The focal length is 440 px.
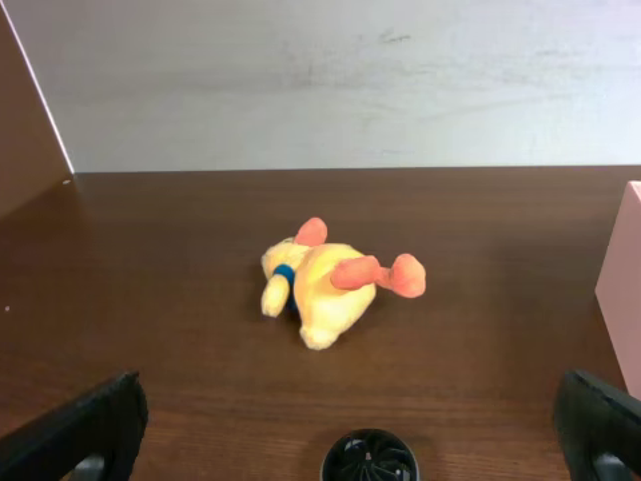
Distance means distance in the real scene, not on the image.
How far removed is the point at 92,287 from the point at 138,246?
7.4 cm

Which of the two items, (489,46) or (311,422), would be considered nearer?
(311,422)

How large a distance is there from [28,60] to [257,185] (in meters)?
0.37

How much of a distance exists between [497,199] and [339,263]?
0.29 metres

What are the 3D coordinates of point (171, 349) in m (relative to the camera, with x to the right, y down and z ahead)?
(-0.118, 0.087, 0.354)

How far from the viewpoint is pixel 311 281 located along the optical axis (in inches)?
12.72

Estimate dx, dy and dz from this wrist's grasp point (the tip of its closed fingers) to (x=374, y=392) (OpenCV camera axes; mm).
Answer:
(31, 69, 198)

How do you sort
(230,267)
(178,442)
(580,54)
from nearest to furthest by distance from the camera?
1. (178,442)
2. (230,267)
3. (580,54)

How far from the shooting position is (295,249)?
0.37m

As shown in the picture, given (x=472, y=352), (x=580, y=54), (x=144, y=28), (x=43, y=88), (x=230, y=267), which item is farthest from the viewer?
(x=43, y=88)

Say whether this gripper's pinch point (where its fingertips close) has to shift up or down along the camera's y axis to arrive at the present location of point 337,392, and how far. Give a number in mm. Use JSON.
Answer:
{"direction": "down", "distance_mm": 70}

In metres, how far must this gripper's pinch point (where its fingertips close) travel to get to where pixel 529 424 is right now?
0.22

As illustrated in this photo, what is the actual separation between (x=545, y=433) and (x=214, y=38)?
562 mm

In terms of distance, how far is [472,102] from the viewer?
54.2 centimetres

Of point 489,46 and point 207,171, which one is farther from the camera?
point 207,171

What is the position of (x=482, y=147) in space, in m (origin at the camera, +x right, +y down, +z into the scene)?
(0.219, -0.126, 0.571)

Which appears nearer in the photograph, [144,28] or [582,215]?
[582,215]

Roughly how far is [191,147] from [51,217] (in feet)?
0.67

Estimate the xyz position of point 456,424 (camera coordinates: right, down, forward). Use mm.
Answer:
(85, 115, 264)

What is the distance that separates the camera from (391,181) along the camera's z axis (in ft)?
1.90

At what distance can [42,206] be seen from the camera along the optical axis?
623 millimetres

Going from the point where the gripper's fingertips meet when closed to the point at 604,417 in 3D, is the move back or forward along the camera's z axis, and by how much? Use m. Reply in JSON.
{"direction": "back", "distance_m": 0.021}

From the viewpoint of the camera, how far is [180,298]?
0.41m

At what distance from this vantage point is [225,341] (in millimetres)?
354

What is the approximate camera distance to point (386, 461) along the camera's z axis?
22.2cm

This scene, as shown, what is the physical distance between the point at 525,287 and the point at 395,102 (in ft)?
1.01

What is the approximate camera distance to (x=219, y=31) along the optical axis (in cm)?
56.1
